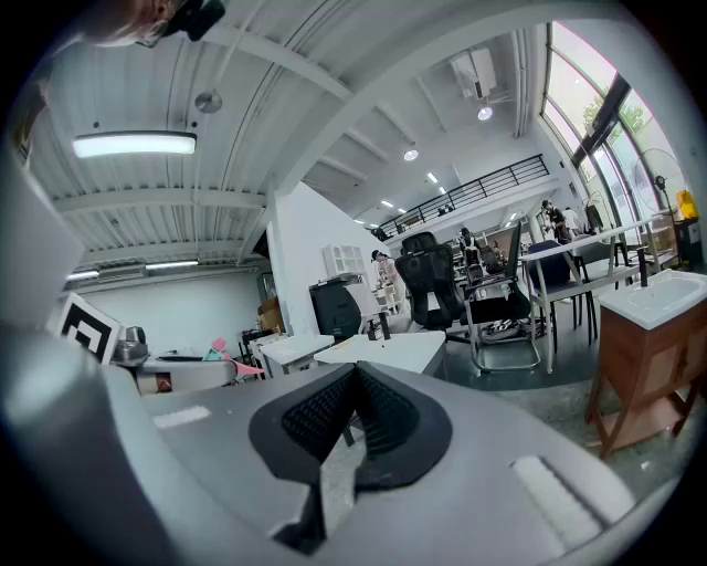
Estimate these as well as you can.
<question>Which is nearer in depth, the surface at x=355, y=275 or the surface at x=421, y=207? Answer in a sentence.</question>
<answer>Looking at the surface at x=355, y=275 and the surface at x=421, y=207, what sits nearer the lens is the surface at x=355, y=275.</answer>
<question>Which lies at the greater depth: the surface at x=270, y=301 or the surface at x=232, y=143? Answer in a sentence.</question>
<answer>Given the surface at x=270, y=301 and the surface at x=232, y=143, the farther one from the lens is the surface at x=270, y=301.</answer>
<question>Which is farther from the spot the photo was taken from, the surface at x=234, y=281 or the surface at x=234, y=241? Answer in a sentence.</question>
<answer>Of the surface at x=234, y=281 and the surface at x=234, y=241, the one sitting further away is the surface at x=234, y=281.</answer>
<question>How far into the scene is the surface at x=223, y=170, counting from the camera? Answer in a sentence.</question>
<answer>The surface at x=223, y=170 is at a depth of 1.51 metres.</answer>
<question>Measure the straight-line distance from the surface at x=234, y=241 to the surface at x=232, y=143. Answer in a sentence.</question>
<answer>Taking depth into account, the surface at x=234, y=241 and the surface at x=232, y=143 are 2.64 metres apart.</answer>
